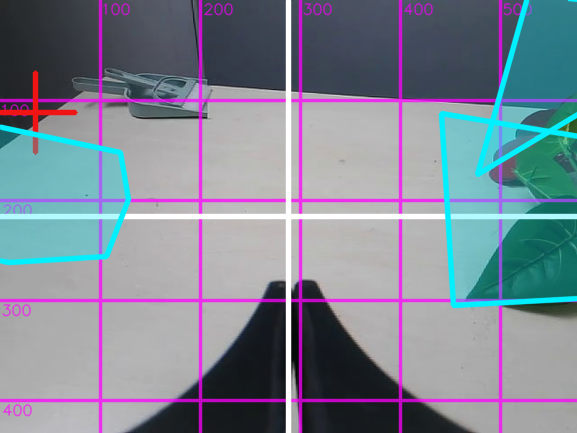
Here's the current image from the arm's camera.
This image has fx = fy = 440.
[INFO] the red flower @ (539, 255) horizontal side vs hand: Right.
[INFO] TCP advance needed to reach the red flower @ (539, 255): 0.197 m.
